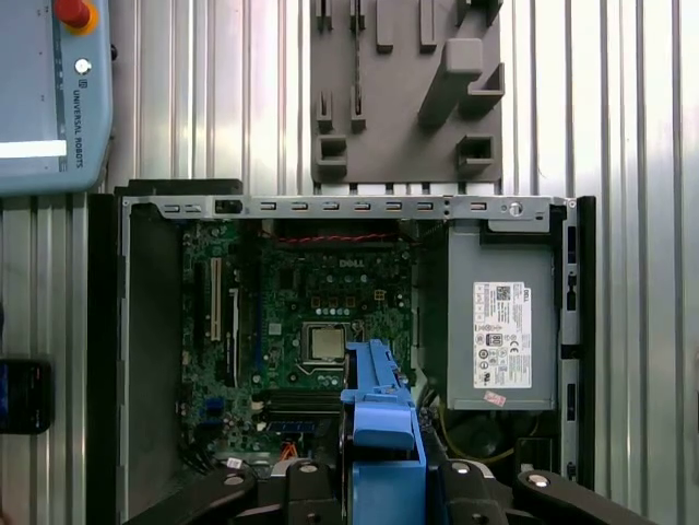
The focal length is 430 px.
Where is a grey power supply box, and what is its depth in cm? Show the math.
Pixel: (502, 327)
Edge pixels: (495, 409), (498, 235)
Span in the image = sqrt((498 - 495)^2 + (409 - 235)^2) = 174 px
True span ≈ 12.7 cm
Distance from the camera = focal length * true span / span in the image = 430 * 12.7 / 174 = 31.4 cm
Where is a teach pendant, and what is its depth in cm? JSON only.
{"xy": [48, 88], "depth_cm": 43.9}
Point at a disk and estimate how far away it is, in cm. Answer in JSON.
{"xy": [383, 421], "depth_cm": 12.3}
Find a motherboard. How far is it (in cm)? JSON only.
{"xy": [317, 306], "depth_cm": 45.2}
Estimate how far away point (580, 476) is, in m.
0.30
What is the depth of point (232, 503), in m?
0.10
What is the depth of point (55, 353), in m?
0.47
